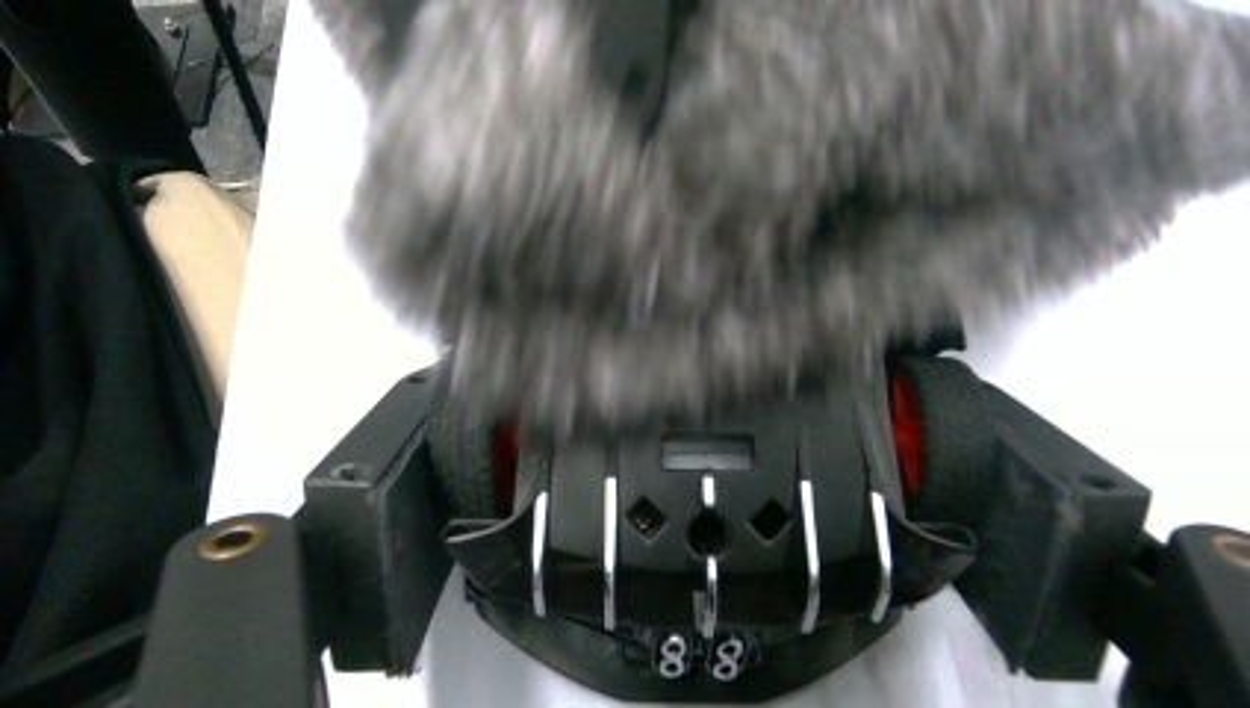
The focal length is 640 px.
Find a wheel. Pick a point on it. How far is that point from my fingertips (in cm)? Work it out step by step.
Where the fingertips would meet: pixel (674, 391), depth ≈ 11.2 cm
Wheel: pixel (944, 426), depth ≈ 7.2 cm
Forward = object depth - fingertip depth = 7.2 - 11.2 = -4.0 cm
Right of the fingertips ≈ 2.7 cm
Down from the fingertips ≈ 0.2 cm
Straight-line distance = √(forward² + right² + down²) = √((-4.0)² + 2.7² + 0.2²) = 4.8 cm
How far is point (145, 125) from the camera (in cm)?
36.6
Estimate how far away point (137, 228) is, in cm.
23.8
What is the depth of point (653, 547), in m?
0.07
